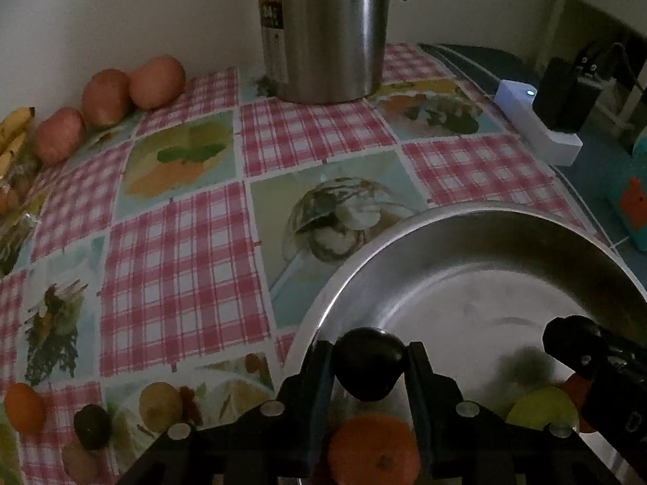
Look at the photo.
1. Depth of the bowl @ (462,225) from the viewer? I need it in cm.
approximately 17.0 cm
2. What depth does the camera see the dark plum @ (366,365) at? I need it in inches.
approximately 4.3 in
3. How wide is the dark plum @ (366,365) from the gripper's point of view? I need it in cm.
approximately 2.7 cm
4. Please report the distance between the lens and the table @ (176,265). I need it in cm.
approximately 18.0 cm
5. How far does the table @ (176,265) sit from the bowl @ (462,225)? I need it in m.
approximately 0.181 m
